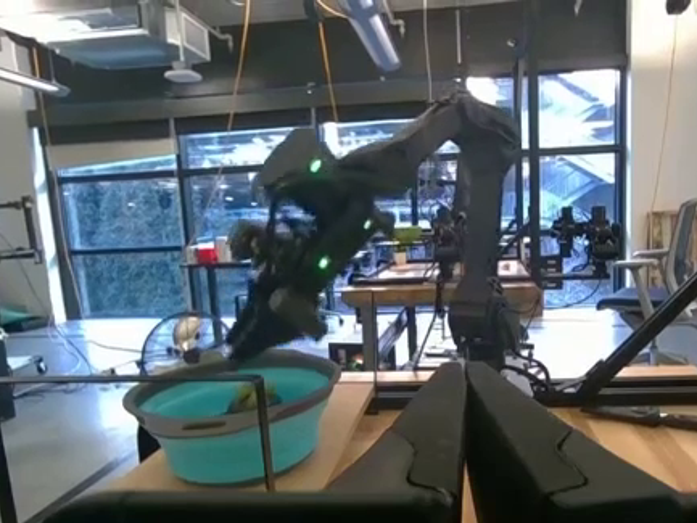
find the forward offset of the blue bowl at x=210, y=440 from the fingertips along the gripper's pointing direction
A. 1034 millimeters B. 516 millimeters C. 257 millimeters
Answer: C. 257 millimeters
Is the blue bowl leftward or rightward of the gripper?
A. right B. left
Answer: B. left
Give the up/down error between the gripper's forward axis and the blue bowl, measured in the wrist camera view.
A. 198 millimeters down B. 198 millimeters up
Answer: A. 198 millimeters down
